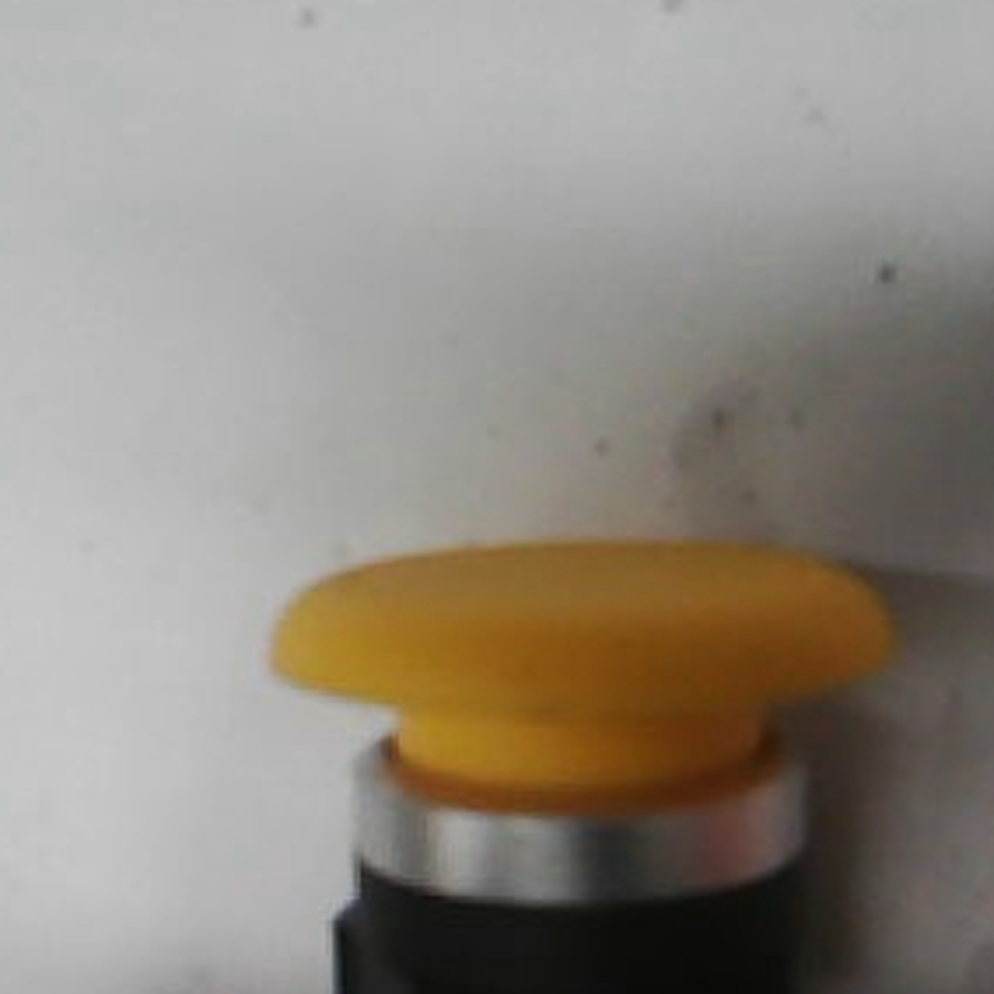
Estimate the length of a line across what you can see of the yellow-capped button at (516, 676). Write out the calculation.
True span ~ 3.5 cm
Endpoints: (303, 685), (880, 661)
Apparent span = sqrt((880 - 303)**2 + (685 - 661)**2) = 577 px
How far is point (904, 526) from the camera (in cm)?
12.4
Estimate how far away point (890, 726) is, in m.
0.126
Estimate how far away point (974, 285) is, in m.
0.120
